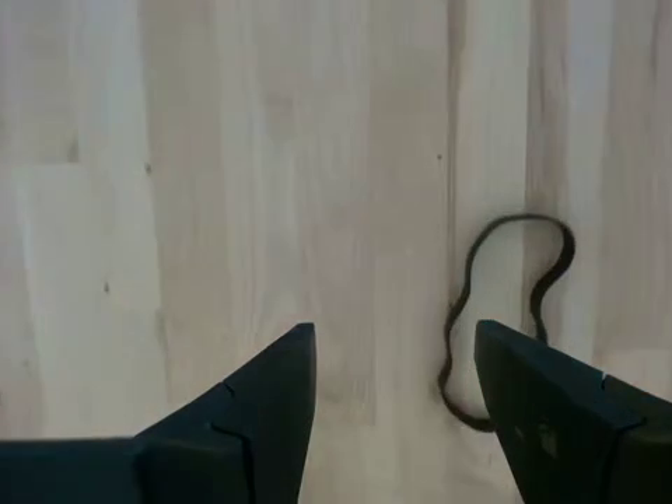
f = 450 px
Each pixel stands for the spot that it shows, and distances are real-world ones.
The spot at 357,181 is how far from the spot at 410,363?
12.2 centimeters

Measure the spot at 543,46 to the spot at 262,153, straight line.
18.0 centimeters

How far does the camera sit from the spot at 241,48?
27.7 centimeters

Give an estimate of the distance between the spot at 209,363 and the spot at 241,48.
20.2 centimeters

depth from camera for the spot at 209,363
30.4 centimeters

